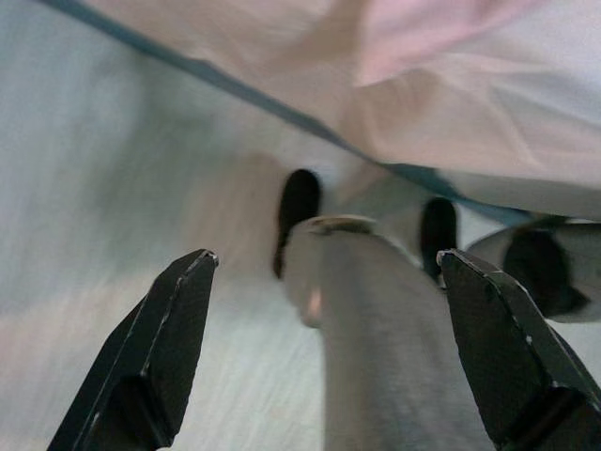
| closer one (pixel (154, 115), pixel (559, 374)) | pixel (559, 374) |
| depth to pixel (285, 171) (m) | 0.584 |
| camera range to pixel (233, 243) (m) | 0.586 |
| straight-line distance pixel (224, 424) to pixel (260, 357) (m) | 0.130 |
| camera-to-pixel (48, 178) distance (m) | 0.550 |
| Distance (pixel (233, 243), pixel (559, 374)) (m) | 0.542 |
